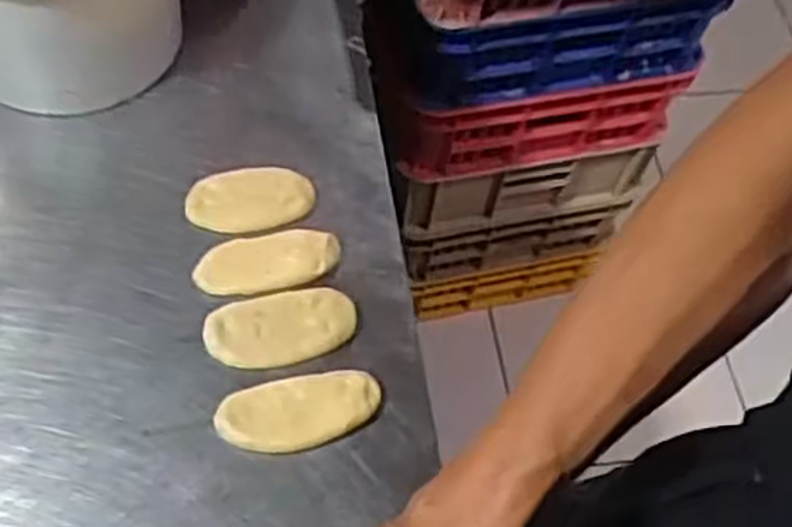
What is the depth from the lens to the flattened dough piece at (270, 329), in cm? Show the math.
Edges: (203, 345), (357, 314)
Physical span across the line of sight ≈ 11.6 cm
Span in the image = √((357 - 203)² + (345 - 314)²) = 157 px
Focal length ≈ 910 px
Distance from the camera = focal length · physical span / span in the image = 910 · 11.6 / 157 = 67.2 cm
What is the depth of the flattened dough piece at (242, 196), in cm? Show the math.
Edges: (183, 212), (315, 190)
Physical span across the line of sight ≈ 10.7 cm
Span in the image = √((315 - 183)² + (212 - 190)²) = 134 px
Distance from the camera = focal length · physical span / span in the image = 910 · 10.7 / 134 = 72.7 cm
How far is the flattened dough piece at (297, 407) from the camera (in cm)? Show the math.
Edges: (214, 430), (382, 397)
Physical span across the line of sight ≈ 12.2 cm
Span in the image = √((382 - 214)² + (430 - 397)²) = 171 px
Distance from the camera = focal length · physical span / span in the image = 910 · 12.2 / 171 = 64.9 cm
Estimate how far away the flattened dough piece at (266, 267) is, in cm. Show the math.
Edges: (192, 276), (341, 250)
Physical span across the line of sight ≈ 11.6 cm
Span in the image = √((341 - 192)² + (276 - 250)²) = 151 px
Distance from the camera = focal length · physical span / span in the image = 910 · 11.6 / 151 = 69.9 cm
